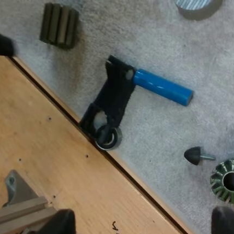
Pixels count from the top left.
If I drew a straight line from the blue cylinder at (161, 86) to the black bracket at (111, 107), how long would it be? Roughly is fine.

approx. 6 centimeters

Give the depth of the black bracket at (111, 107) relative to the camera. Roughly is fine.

approx. 38 centimeters

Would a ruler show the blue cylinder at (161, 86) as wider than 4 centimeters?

nope

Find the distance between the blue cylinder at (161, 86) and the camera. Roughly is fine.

approx. 35 centimeters

